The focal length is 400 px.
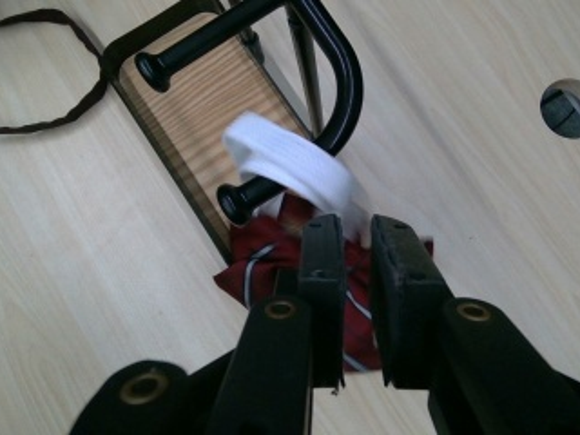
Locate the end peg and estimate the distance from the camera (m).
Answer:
(241, 202), 0.110 m

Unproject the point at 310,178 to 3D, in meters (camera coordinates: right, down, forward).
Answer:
(0.006, -0.010, 0.106)

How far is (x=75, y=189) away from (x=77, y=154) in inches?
1.07

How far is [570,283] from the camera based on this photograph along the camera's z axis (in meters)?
0.284

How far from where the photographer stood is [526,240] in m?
0.289

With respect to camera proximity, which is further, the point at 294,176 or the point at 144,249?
the point at 144,249

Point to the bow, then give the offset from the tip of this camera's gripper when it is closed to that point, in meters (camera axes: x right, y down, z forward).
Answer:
(249, 263), offset (-0.042, 0.023, 0.145)

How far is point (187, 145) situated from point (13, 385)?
21.7cm

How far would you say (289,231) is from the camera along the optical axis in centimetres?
24.5

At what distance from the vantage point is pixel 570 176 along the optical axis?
292 mm

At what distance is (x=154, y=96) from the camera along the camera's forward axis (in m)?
0.308

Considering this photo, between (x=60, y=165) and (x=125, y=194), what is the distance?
0.188ft

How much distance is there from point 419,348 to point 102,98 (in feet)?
1.067

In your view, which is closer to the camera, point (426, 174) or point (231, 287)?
point (231, 287)

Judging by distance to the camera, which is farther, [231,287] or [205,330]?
[205,330]

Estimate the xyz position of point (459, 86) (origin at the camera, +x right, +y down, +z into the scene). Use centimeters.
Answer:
(13.5, -10.5, 30.5)

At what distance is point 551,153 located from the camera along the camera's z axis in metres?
0.295

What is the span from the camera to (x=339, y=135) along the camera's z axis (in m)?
0.110

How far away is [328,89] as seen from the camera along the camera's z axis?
0.310 meters
